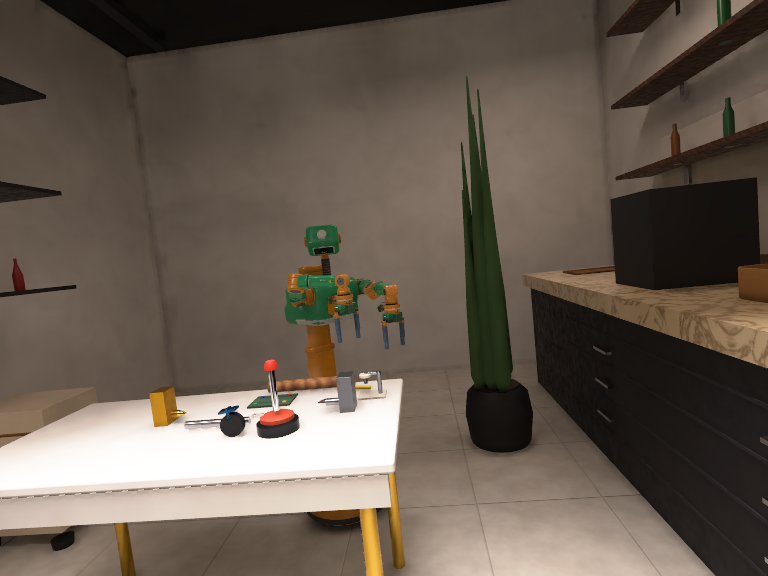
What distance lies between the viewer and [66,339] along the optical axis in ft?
11.378

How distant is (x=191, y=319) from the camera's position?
4776 millimetres

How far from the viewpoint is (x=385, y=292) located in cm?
184.5

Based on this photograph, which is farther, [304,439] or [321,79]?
[321,79]

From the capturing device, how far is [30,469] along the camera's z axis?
1.280 meters

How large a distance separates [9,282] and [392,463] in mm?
3258

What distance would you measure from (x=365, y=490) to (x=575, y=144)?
4204 mm

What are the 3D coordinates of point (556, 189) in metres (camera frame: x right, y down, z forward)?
(1.702, -0.972, 4.383)

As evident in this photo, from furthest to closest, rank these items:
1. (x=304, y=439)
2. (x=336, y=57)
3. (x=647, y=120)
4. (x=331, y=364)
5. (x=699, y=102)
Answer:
(x=336, y=57) → (x=647, y=120) → (x=699, y=102) → (x=331, y=364) → (x=304, y=439)

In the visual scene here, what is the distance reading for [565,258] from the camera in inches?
174.56

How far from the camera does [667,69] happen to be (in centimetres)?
270.4

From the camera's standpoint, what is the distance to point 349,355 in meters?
4.682

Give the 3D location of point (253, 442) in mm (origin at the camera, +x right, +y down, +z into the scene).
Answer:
(-384, 454, 1306)

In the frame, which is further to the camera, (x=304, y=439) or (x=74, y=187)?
(x=74, y=187)

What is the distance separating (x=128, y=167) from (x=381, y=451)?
4.467 m

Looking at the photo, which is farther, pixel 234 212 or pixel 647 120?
pixel 234 212

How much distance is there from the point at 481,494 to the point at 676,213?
1.663 m

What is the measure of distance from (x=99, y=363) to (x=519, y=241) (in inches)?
157.50

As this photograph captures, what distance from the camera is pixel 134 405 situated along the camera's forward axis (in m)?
1.817

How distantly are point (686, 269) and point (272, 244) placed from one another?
143.65 inches

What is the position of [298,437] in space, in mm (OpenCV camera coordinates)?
(-252, 440, 1308)

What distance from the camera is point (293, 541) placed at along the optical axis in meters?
2.043

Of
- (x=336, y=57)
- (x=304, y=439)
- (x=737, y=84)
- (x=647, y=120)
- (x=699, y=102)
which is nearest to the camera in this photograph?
(x=304, y=439)
